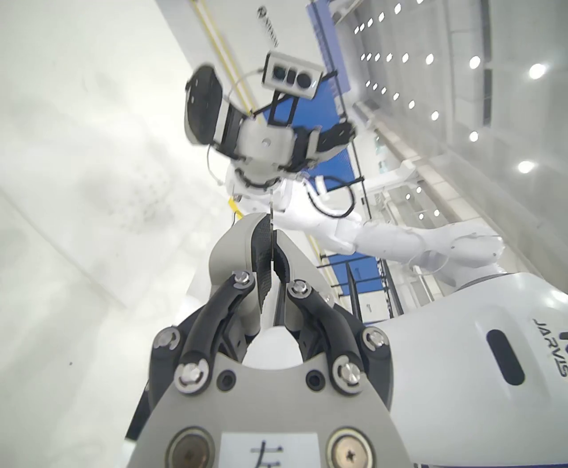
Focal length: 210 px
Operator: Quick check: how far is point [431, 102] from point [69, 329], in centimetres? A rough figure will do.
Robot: 738cm
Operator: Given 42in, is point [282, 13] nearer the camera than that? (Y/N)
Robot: N
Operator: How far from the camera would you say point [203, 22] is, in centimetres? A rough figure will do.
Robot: 217cm
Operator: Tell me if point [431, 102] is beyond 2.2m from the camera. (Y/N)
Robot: Y
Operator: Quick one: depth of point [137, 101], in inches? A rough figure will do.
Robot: 13in
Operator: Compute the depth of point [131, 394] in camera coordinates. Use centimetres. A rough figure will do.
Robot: 24cm
